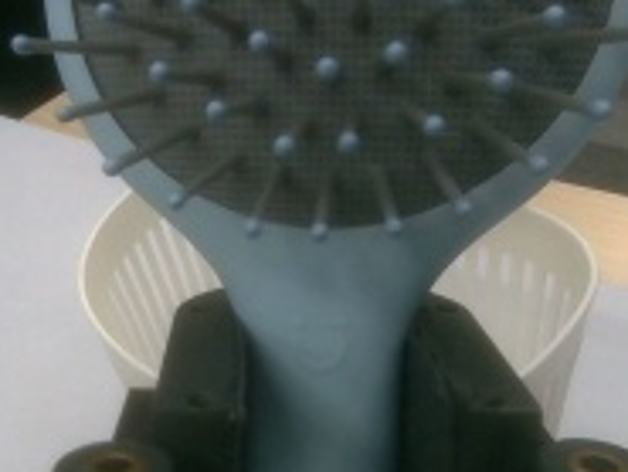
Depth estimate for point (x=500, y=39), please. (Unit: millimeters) approximately 82 mm
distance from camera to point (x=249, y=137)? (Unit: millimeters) approximately 85 mm
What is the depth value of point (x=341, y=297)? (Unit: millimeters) approximately 88 mm
